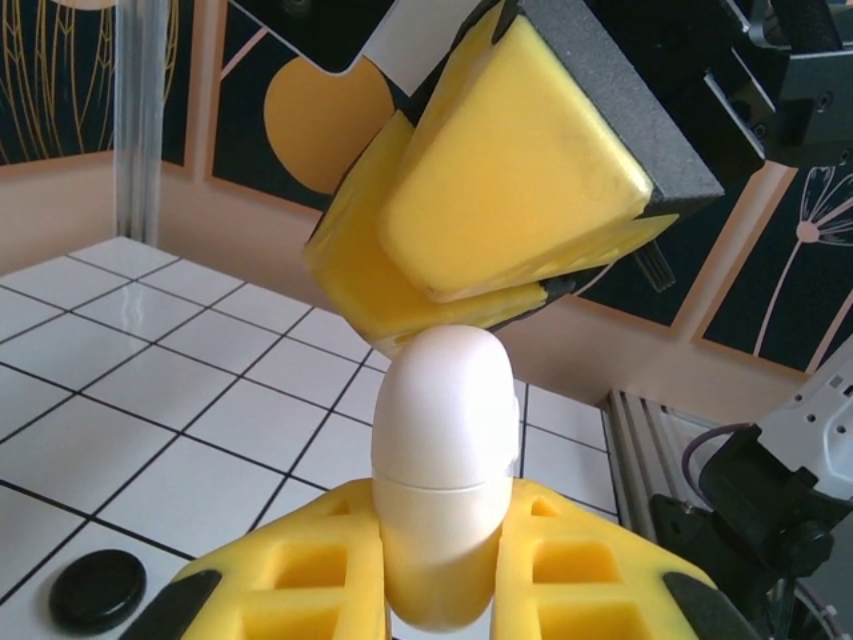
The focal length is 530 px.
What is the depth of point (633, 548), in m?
0.069
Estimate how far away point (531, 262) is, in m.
0.077
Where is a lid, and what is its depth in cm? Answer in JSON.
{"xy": [445, 419], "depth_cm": 7.1}
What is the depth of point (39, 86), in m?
0.565
